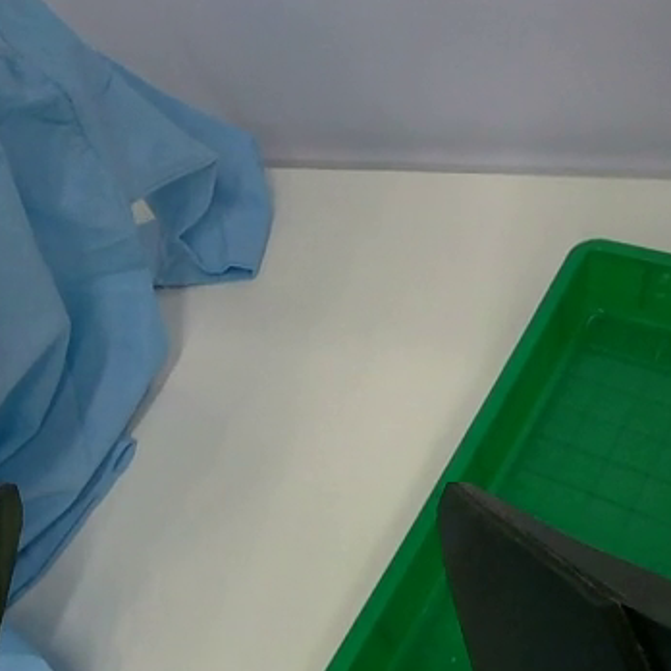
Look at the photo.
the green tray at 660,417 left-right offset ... 0.286 metres right
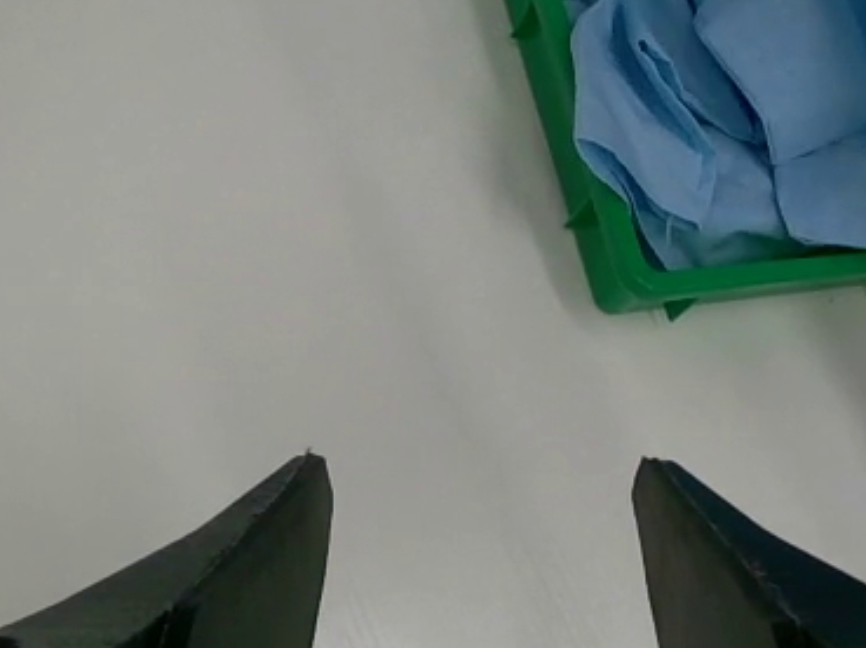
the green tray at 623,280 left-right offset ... 0.060 metres right
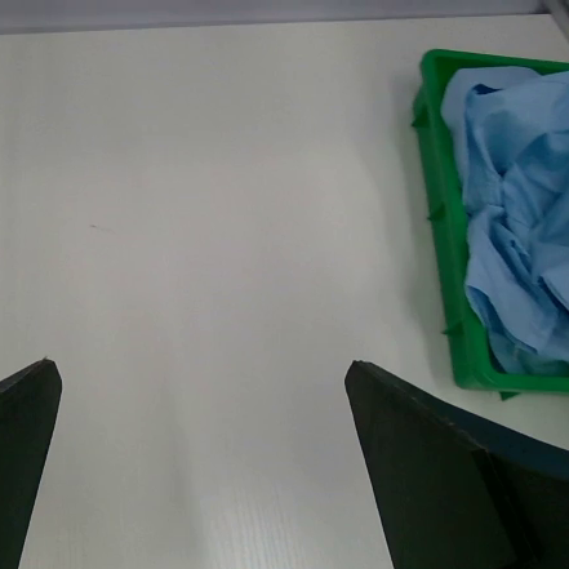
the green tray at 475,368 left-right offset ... 0.208 metres right
